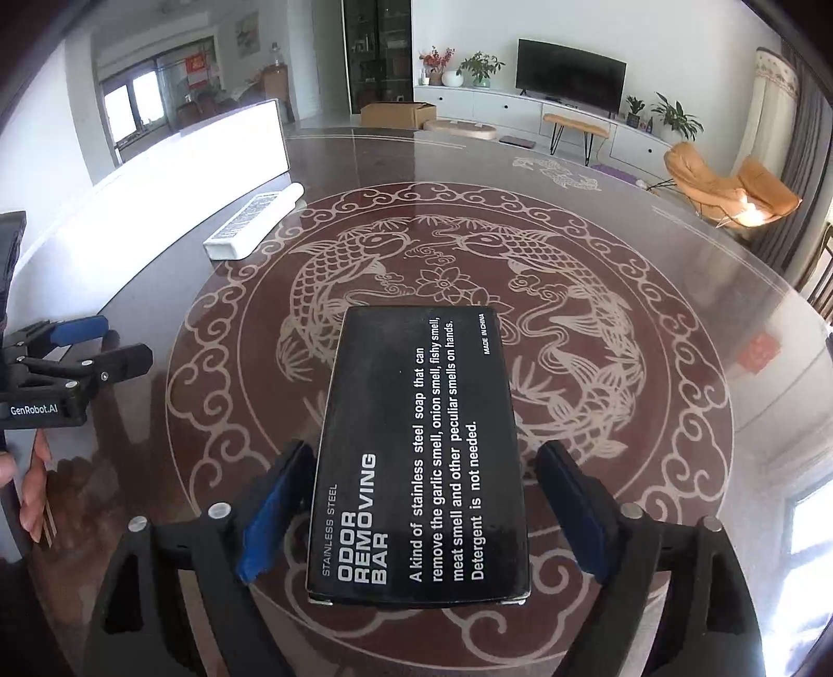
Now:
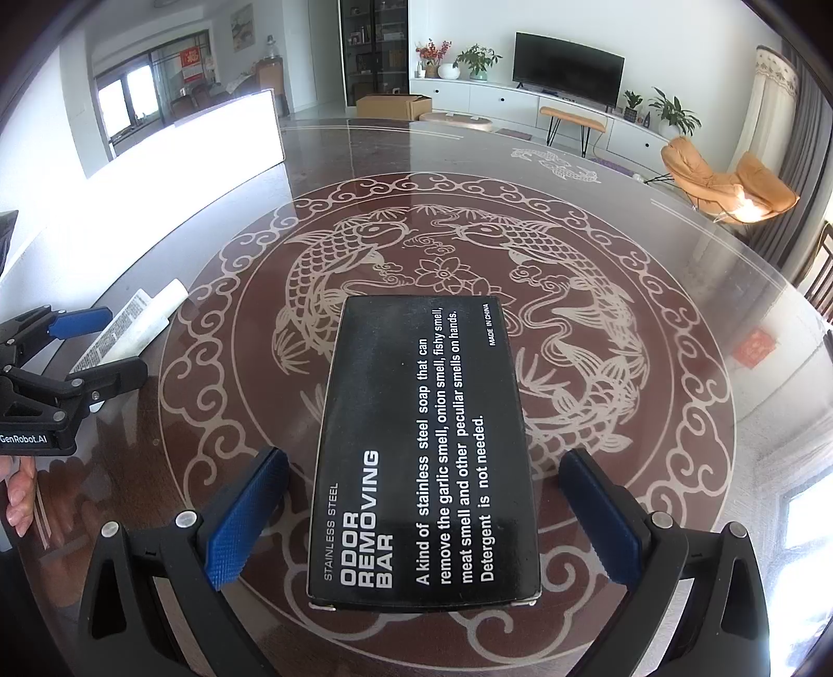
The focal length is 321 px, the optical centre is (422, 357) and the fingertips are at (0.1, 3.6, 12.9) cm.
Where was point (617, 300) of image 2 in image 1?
[615, 308]
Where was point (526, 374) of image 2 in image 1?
[522, 381]
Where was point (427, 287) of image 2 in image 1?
[427, 296]
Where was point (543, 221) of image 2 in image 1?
[543, 230]
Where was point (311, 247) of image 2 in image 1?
[315, 257]
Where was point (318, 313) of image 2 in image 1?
[322, 322]
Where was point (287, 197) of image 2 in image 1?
[291, 207]
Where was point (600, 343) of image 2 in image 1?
[597, 351]
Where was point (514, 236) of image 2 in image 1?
[514, 246]
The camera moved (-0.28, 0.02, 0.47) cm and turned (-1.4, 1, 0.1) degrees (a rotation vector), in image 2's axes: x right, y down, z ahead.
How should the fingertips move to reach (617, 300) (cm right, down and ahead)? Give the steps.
Match in image 1: (615, 308)
Lens distortion: too large to triangulate
Depth ≈ 16.8 cm
Right of the camera ≈ 11.9 cm
Down from the camera ≈ -3.5 cm
Offset = (right, down, depth) − fingertips = (11.9, -3.5, 16.8) − (0.1, 3.6, 12.9) = (11.8, -7.1, 3.9) cm
Between the fingers? no
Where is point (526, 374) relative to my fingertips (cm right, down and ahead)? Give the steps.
Match in image 1: (522, 381)
Lens distortion: small
Without the rotation = (522, 381) rotated by (1.4, -1, -0.1) degrees = (516, 373)
Disparity in x = 516 − 526 = -10 px
Pixels from centre = 516 − 422 = 94 px
Depth = (focal length × move right − pixels from centre × move ahead) / disparity = (321 × (-0.28) − 94 × 0.47) / (-10) = (-89.88 − 44.18) / (-10) = -134.06 / (-10) = 13.4 cm
Right of the camera ≈ 4.5 cm
Down from the camera ≈ 0.7 cm
Offset = (right, down, depth) − fingertips = (4.5, 0.7, 13.4) − (0.1, 3.6, 12.9) = (4.4, -2.9, 0.5) cm
Between the fingers? no
